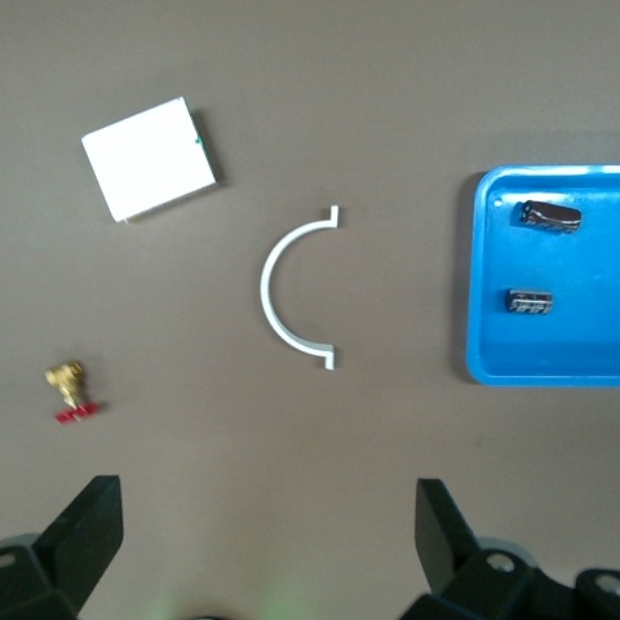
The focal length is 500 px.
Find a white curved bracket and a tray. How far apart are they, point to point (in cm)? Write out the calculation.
White curved bracket: at (319, 349), depth ≈ 62.3 cm
Tray: at (587, 342), depth ≈ 63.2 cm
Gap across the image ≈ 34.1 cm
Depth gap = 63.2 - 62.3 = 0.9 cm
Straight-line distance = √(gap across the image² + depth gap²) = √(34.1² + 0.9²) = 34.1 cm
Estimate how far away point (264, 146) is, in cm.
60.7
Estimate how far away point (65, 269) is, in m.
0.640
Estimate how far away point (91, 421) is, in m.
0.674
